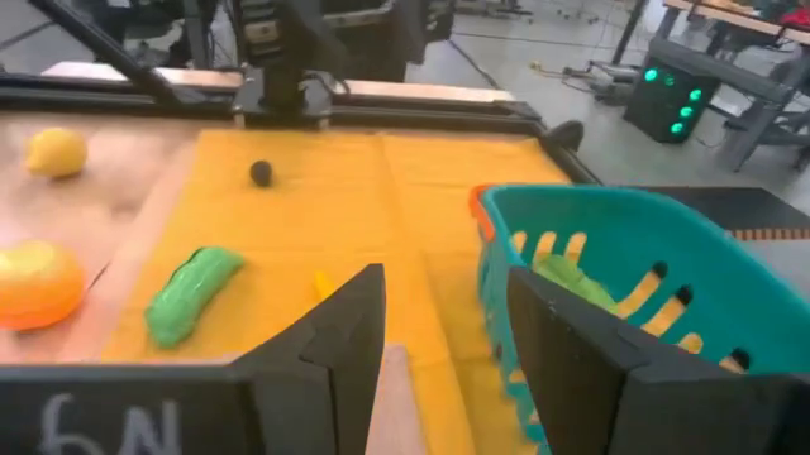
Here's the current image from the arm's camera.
Q1. The teal basket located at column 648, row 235 on the left side of the tool?
A1. nope

Q2. How much reach is still needed along the approach axis to get level with the orange ribbed toy pumpkin?
A2. 131 millimetres

Q3. lateral offset of the orange ribbed toy pumpkin from the gripper fingers?
A3. left: 236 millimetres

